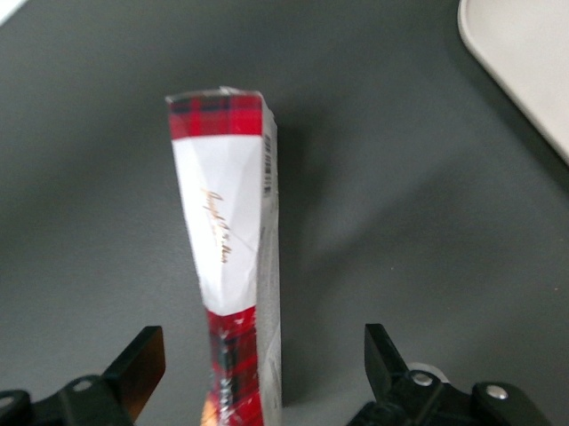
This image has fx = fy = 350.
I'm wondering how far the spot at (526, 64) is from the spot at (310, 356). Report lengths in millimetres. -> 250 millimeters
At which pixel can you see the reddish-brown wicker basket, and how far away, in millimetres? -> not in this picture
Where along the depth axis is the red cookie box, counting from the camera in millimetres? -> 142 millimeters
